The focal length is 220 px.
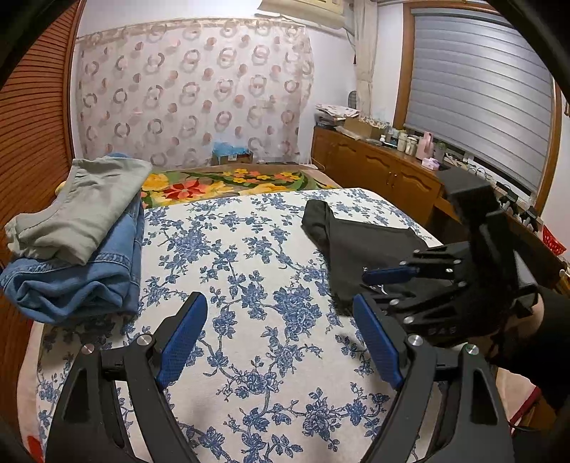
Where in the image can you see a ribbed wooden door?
(32, 142)

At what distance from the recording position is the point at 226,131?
1810 millimetres

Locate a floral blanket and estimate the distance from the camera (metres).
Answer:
[214, 185], 1.080 metres

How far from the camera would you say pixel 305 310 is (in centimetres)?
22.6

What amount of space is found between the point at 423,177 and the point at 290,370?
4.803 ft

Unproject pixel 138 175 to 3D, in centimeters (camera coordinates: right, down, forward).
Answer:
(-20.1, -9.2, 25.9)

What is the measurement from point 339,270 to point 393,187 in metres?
1.444

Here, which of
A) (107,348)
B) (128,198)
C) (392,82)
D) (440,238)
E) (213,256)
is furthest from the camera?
(392,82)

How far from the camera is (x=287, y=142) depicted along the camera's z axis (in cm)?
208.6

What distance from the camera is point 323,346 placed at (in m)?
0.192

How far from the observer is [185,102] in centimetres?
150.0

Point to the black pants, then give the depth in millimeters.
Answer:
(356, 242), 312 millimeters

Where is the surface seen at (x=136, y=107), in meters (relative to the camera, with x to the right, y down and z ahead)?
(-1.212, -1.122, 1.323)

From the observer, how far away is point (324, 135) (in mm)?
2012

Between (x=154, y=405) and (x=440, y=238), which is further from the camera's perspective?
(x=440, y=238)

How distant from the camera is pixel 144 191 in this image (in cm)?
96.3

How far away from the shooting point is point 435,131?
135.6 centimetres

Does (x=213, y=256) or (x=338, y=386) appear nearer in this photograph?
(x=338, y=386)

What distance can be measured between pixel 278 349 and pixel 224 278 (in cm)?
10.6

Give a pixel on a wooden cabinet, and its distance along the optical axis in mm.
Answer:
(385,171), 1456 mm

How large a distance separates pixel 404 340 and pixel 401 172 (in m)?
1.576
